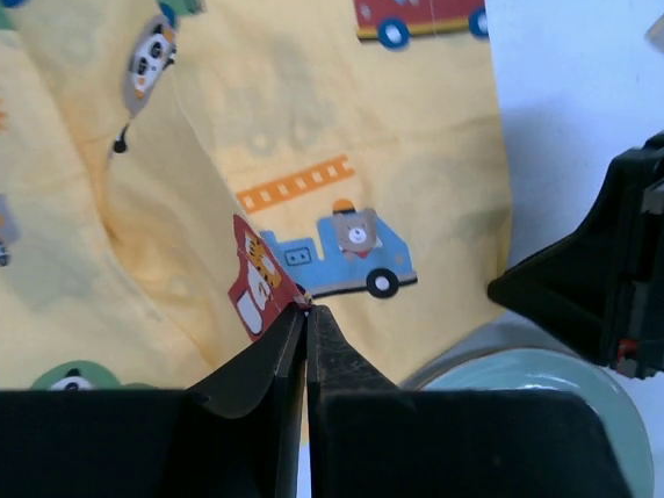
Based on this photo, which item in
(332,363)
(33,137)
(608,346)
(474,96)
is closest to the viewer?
(332,363)

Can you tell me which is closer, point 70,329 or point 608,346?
point 608,346

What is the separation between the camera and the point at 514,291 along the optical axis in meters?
0.257

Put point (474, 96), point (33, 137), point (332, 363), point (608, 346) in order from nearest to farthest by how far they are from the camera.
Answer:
1. point (332, 363)
2. point (608, 346)
3. point (33, 137)
4. point (474, 96)

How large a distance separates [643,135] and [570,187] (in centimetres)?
5.8

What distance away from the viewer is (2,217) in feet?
0.782

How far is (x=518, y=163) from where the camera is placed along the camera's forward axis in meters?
0.279

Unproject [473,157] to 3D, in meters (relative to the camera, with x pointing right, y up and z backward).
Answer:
(0.084, 0.055, -0.274)

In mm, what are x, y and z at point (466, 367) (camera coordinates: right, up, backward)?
(85, -75, -287)

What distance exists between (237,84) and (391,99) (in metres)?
0.087

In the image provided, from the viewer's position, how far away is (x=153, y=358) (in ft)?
0.850

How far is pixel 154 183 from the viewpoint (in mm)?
245

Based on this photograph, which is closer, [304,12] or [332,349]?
[332,349]

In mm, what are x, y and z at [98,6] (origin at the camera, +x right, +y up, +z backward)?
(-121, 125, -234)

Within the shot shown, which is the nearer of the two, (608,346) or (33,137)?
(608,346)

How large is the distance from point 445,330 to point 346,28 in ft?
0.612

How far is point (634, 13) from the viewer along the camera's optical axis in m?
0.279

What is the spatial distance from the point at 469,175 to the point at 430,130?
36 millimetres

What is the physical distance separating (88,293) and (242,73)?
5.84 inches

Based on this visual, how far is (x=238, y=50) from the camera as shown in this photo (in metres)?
0.247

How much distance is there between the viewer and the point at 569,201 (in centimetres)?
28.7

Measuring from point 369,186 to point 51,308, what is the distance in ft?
0.630

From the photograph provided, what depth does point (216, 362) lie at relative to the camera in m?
0.260
